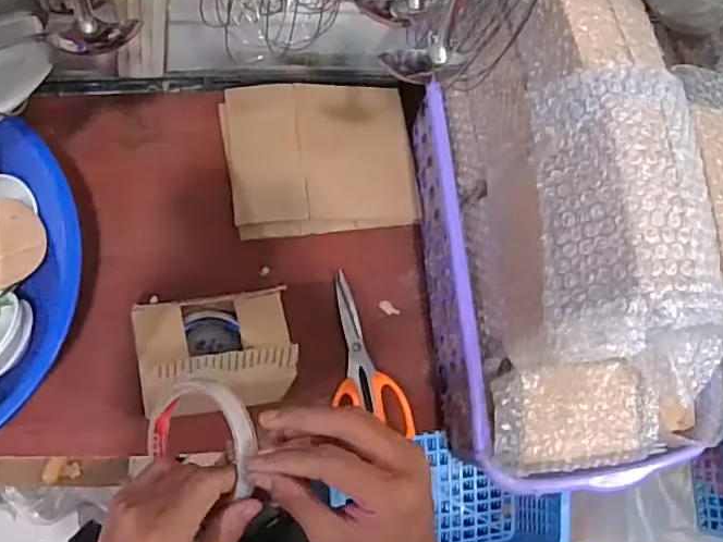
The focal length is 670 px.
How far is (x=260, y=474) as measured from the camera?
34.2cm

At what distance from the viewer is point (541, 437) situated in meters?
0.534

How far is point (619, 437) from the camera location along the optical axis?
561mm

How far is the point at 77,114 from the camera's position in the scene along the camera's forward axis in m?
0.669

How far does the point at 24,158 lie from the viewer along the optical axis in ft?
1.701

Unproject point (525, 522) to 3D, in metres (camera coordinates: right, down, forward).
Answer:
(0.304, 0.423, 1.084)

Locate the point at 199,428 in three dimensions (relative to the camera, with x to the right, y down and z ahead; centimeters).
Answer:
(-11.0, 11.1, 45.1)

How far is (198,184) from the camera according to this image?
2.242 feet

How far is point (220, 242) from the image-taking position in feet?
2.220

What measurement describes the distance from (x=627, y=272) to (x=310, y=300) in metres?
0.362

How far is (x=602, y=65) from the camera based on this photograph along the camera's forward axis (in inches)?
16.84

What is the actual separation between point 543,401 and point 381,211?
27.9 centimetres

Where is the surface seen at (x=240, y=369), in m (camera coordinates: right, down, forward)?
(-0.099, 0.082, 0.548)

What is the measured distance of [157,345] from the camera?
21.34 inches
